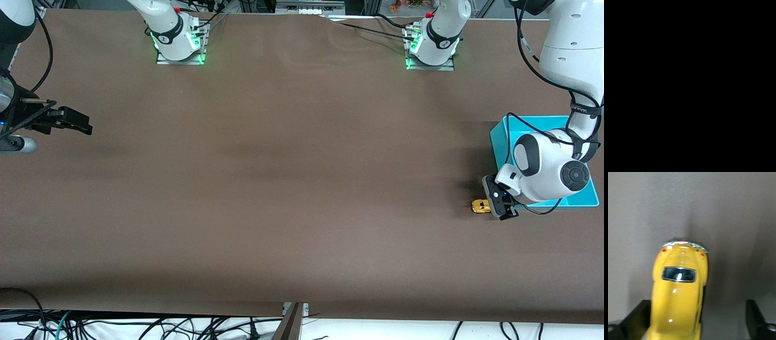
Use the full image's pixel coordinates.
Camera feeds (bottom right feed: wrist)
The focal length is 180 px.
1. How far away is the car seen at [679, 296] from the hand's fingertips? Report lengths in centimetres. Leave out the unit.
4.0
